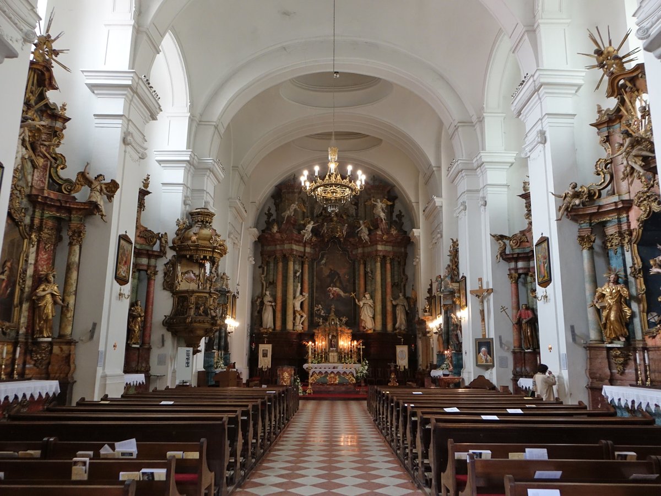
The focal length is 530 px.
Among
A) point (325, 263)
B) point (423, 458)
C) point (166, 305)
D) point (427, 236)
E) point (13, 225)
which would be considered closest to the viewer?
point (423, 458)

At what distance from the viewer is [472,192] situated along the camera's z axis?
512 inches

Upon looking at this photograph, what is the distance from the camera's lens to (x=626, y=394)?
21.2 ft

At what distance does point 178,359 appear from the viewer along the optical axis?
11703 mm

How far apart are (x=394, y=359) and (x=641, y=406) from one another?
15.2 m

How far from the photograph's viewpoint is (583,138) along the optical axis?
8.53 meters

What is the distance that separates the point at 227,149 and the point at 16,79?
39.2 ft

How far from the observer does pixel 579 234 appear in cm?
786

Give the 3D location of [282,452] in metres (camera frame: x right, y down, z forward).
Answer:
(-0.65, 2.78, 7.12)

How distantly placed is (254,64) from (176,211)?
442cm

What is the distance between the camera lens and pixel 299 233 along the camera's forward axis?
75.9 feet

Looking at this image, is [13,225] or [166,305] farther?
[166,305]

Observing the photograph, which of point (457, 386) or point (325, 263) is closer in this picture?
point (457, 386)

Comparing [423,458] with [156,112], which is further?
[156,112]

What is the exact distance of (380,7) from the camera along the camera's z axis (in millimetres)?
12297

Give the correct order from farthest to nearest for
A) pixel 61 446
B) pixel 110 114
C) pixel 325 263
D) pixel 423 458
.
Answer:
pixel 325 263
pixel 110 114
pixel 423 458
pixel 61 446

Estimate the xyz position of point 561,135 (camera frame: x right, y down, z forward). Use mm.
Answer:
(3676, -1792, 8352)

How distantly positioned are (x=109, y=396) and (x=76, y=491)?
19.8ft

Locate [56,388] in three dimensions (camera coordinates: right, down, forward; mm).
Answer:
(-3747, 1917, 7180)

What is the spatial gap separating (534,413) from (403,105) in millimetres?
13717

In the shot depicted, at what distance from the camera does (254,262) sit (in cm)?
2328

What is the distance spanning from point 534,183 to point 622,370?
3270 millimetres

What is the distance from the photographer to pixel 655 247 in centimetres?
718
